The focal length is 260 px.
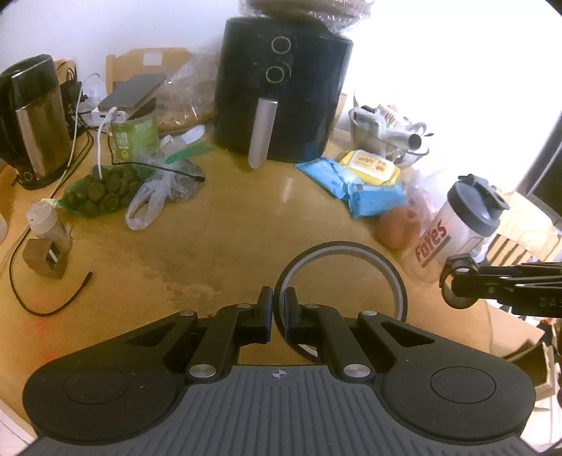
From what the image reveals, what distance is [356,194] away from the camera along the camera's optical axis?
1.527 ft

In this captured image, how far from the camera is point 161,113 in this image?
536mm

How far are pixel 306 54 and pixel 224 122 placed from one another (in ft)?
0.685

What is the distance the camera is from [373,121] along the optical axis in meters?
0.482

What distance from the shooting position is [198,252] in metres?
0.355

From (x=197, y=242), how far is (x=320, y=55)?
36.3 cm

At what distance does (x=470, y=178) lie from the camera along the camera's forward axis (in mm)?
279

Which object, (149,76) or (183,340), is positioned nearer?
(183,340)

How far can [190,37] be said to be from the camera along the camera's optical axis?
2.048 ft

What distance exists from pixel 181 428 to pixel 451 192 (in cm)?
37.6

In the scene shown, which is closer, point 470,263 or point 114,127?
point 470,263

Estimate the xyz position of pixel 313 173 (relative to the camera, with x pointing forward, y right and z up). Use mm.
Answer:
(509, 70, 120)

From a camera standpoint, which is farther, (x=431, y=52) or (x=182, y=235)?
(x=431, y=52)

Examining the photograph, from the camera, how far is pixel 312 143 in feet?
1.677

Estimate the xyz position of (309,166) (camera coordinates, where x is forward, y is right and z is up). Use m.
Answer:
(0.523, 0.064, 0.140)

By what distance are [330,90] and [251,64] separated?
154mm

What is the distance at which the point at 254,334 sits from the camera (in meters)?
0.093

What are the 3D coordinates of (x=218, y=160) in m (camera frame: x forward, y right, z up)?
(0.500, -0.120, 0.147)

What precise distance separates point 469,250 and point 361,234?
192mm

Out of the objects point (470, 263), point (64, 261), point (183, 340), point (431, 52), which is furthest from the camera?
point (431, 52)

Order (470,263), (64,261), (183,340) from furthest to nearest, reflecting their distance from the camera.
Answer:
1. (64,261)
2. (470,263)
3. (183,340)

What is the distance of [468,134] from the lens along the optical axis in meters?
0.608

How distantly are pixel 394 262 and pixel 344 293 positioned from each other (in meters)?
0.122
